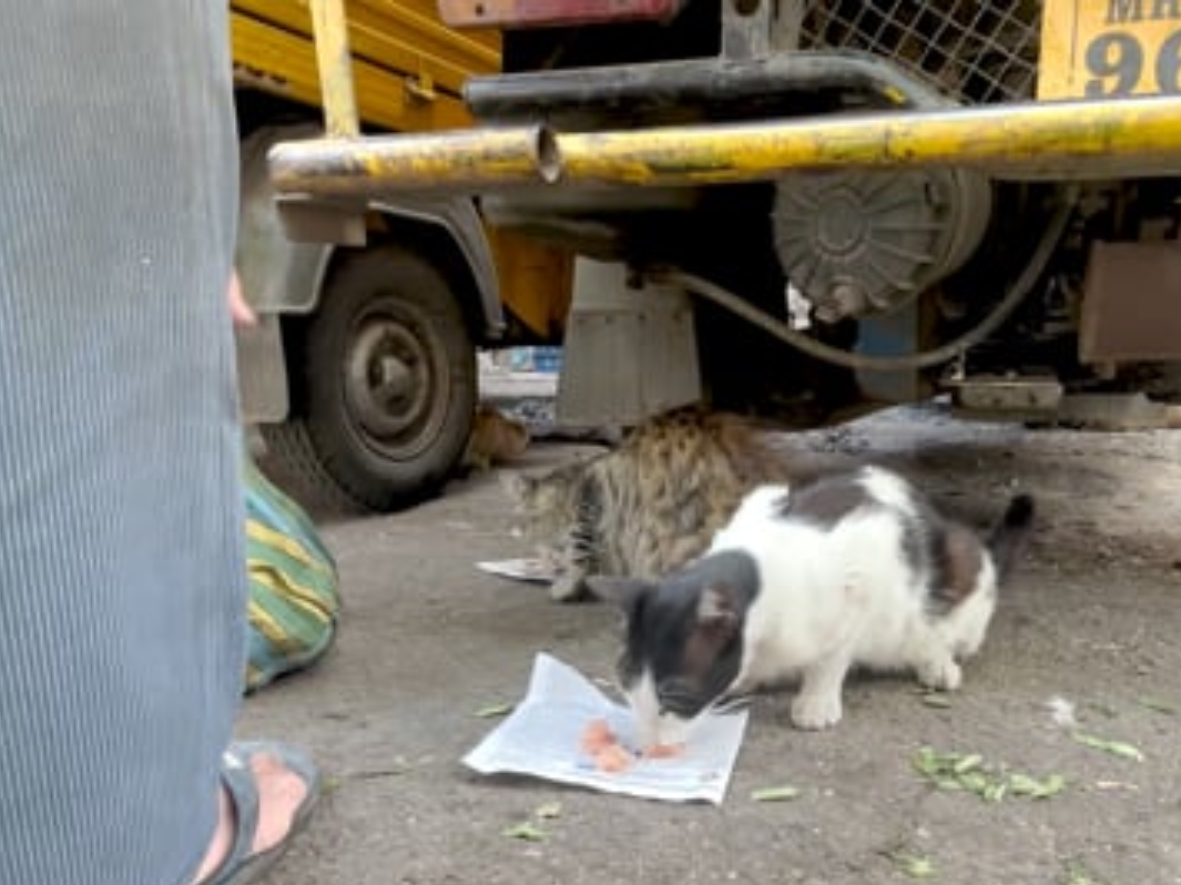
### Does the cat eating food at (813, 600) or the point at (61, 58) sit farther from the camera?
The cat eating food at (813, 600)

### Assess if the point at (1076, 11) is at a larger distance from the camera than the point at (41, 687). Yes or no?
Yes

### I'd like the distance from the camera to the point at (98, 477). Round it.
About 24 inches

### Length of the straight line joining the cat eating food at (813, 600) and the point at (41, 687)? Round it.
About 24 inches

